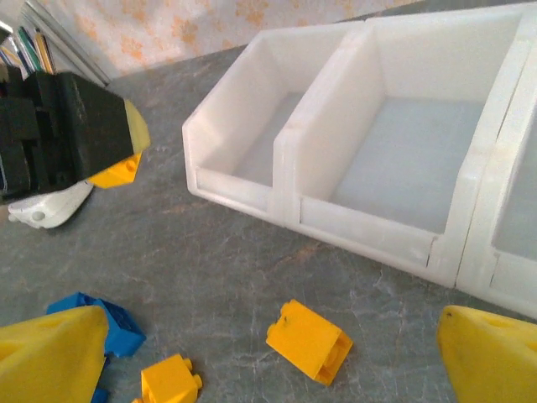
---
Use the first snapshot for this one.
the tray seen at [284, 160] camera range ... 236mm.
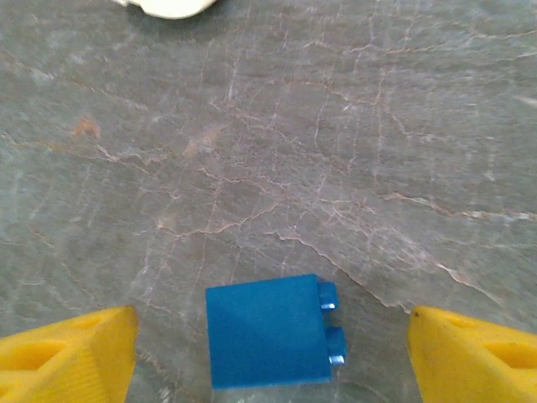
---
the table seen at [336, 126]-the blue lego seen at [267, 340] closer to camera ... The blue lego.
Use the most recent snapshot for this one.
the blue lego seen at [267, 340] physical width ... 43mm.
